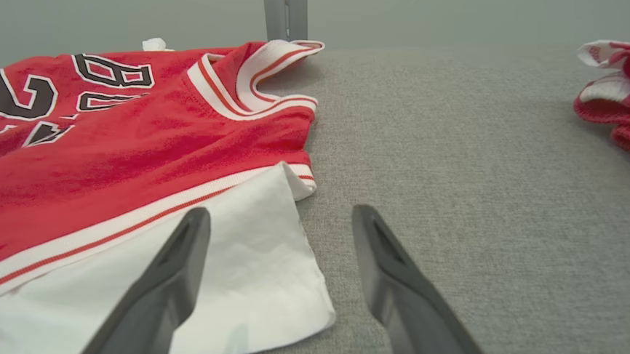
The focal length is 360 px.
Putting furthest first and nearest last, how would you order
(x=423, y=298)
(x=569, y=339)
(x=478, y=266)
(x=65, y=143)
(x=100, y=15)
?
(x=100, y=15) → (x=65, y=143) → (x=478, y=266) → (x=569, y=339) → (x=423, y=298)

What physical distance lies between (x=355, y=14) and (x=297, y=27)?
0.10m

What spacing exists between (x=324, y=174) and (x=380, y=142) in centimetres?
4.8

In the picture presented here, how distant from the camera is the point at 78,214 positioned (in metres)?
0.17

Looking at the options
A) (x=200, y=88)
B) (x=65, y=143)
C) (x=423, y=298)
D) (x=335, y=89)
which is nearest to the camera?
(x=423, y=298)

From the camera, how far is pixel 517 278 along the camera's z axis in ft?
0.54

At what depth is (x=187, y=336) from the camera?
13.5 centimetres

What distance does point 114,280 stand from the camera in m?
0.14

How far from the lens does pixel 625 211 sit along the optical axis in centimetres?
19.5

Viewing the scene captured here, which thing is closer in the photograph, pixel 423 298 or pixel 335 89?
pixel 423 298

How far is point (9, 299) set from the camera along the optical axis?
0.14 meters

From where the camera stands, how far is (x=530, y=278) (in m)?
0.16

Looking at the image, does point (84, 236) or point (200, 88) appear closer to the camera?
point (84, 236)

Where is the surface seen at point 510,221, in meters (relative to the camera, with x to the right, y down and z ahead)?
(0.095, 0.022, 0.187)

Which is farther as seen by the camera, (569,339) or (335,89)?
(335,89)

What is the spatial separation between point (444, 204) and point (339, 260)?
0.218ft

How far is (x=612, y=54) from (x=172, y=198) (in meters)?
0.26

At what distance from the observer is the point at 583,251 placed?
17.5cm

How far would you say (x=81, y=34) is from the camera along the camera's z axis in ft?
2.06

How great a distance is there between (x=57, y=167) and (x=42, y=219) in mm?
33

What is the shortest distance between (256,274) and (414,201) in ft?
0.30

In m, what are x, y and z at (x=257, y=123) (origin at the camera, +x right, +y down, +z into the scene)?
(-0.034, -0.032, 0.212)

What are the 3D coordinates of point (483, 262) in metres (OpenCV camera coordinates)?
(0.074, 0.038, 0.168)
